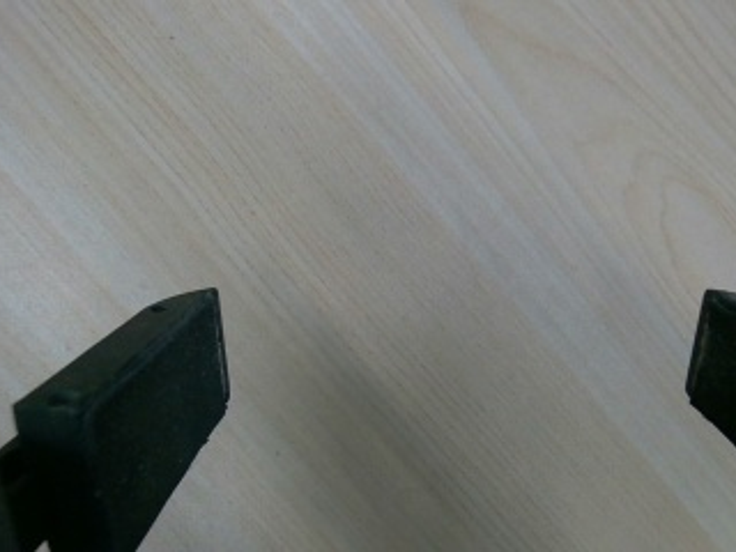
The spot at column 129, row 366 is how far from the camera (mm)? Digits only.

67

The spot at column 518, row 81 is how far from the camera (mm)? Digits only.

154

The spot at column 47, row 203 is how far from the camera (mm)? Digits only.

135

The spot at column 155, row 495 is how far from the camera (mm)? Digits only.

73

The spot at column 679, row 210 is how far from the camera (mm)? Digits only.

156

The spot at column 146, row 346 is how far from the camera (mm)? Digits only.

71

Say the depth of the spot at column 612, row 525. In mm, please. Digits only.

140

